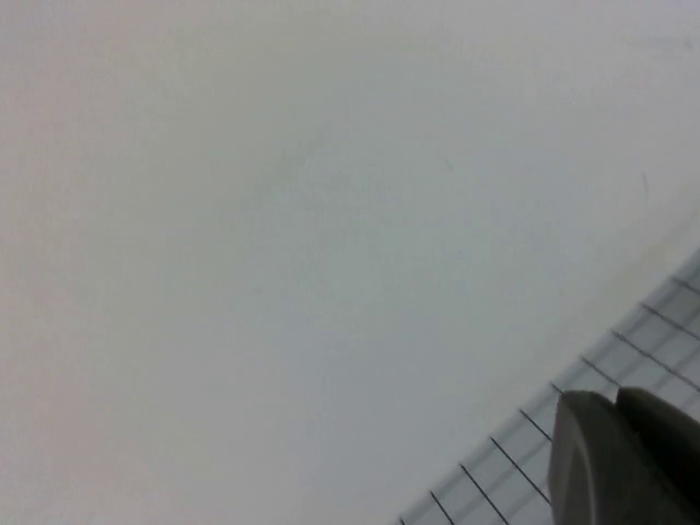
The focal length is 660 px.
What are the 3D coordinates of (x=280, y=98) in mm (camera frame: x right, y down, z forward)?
(-53, -126, 494)

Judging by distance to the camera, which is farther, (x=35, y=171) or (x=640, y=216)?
(x=640, y=216)

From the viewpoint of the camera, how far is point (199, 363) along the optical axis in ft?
1.861

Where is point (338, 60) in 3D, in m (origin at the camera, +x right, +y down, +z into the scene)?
(-0.011, -0.157, 0.503)

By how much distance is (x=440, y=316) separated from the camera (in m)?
0.685

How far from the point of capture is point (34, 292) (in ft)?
1.577

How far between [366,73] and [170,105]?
153mm

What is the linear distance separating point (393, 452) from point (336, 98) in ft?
1.379

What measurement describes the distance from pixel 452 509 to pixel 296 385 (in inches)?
10.58

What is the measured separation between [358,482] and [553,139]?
426mm

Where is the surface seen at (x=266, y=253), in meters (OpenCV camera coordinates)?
(-0.071, -0.013, 0.547)

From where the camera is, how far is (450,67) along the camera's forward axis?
1.831 ft

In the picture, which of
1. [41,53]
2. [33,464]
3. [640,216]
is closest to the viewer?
[41,53]

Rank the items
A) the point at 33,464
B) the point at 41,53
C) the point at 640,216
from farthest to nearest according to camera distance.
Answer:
the point at 640,216
the point at 33,464
the point at 41,53

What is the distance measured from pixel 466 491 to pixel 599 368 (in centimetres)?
21.2

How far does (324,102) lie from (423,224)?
16.1cm

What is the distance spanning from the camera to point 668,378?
0.720 meters

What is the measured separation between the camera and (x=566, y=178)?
0.679m

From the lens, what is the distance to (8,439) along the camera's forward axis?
0.523 metres

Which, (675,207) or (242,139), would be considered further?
(675,207)

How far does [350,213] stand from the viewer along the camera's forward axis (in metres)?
0.569

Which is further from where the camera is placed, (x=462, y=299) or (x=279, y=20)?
(x=462, y=299)

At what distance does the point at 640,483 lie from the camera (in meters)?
0.083
